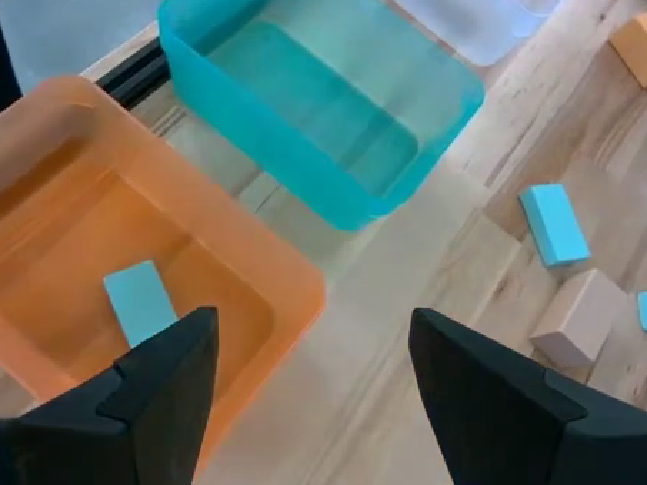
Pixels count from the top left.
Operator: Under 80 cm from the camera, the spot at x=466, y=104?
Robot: yep
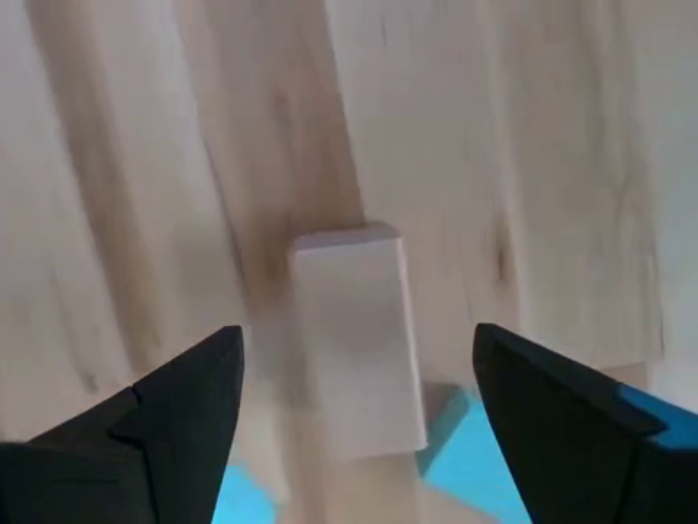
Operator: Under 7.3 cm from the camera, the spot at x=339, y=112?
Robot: nope
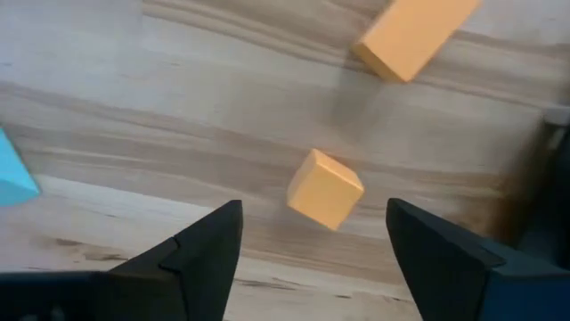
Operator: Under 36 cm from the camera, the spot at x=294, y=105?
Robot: yep
